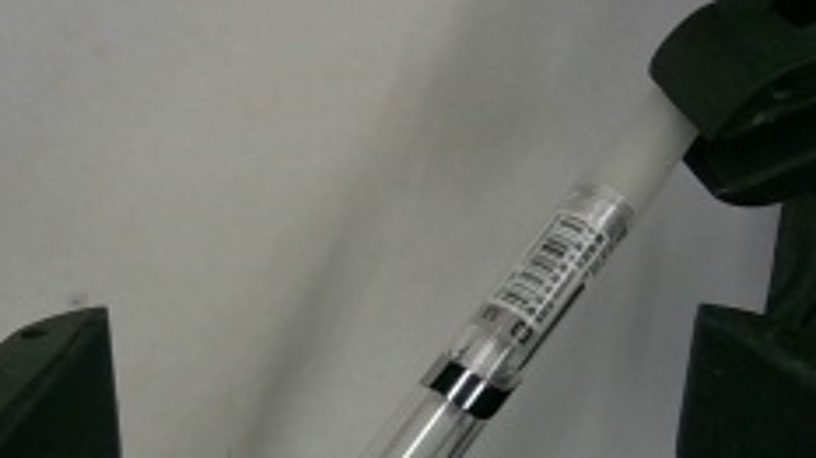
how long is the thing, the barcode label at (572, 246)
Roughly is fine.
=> Around 2 cm long.
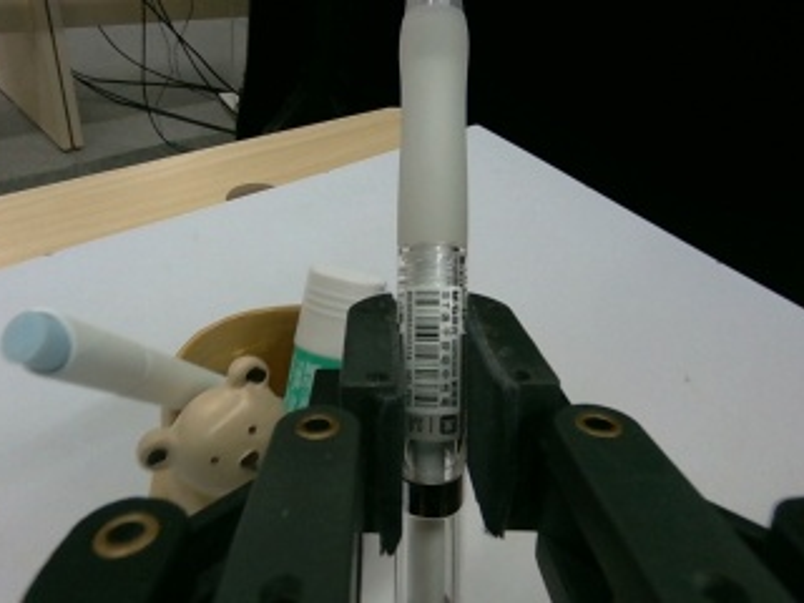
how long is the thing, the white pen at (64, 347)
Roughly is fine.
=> Around 4 cm long.
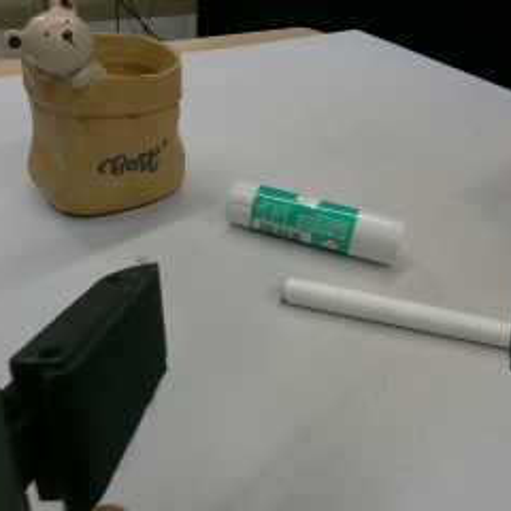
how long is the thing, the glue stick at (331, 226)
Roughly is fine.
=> Around 10 cm long.
